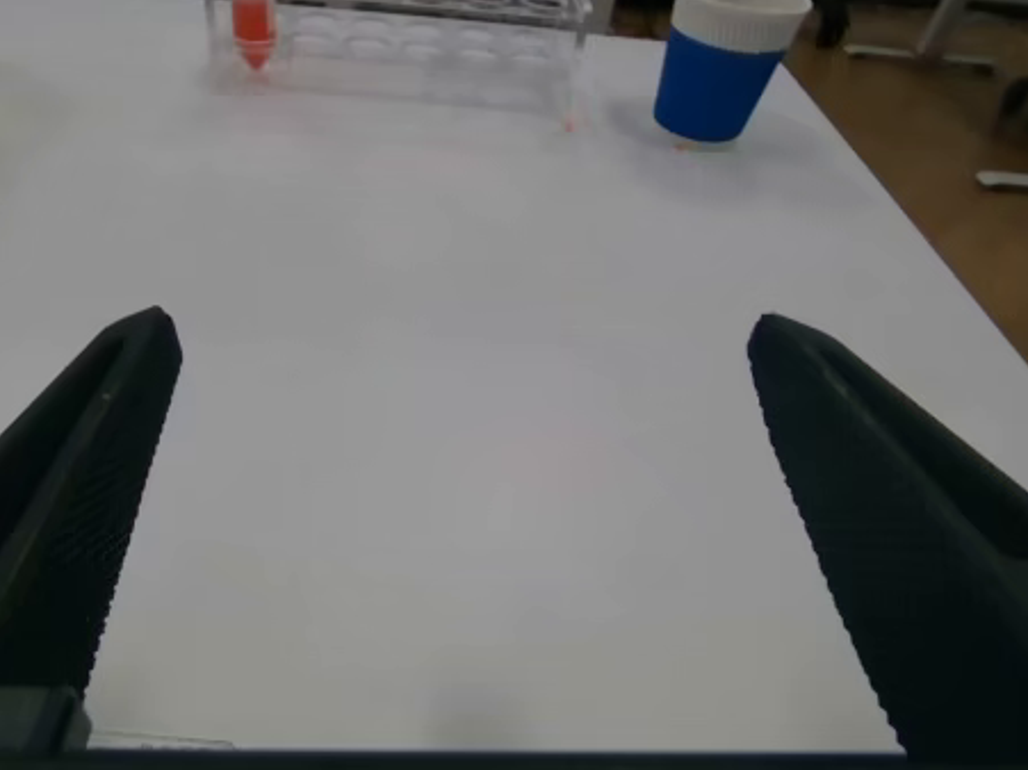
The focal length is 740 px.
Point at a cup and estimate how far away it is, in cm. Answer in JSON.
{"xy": [741, 10], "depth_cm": 41.7}
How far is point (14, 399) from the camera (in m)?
0.288
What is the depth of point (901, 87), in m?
2.517
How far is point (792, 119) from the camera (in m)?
0.527
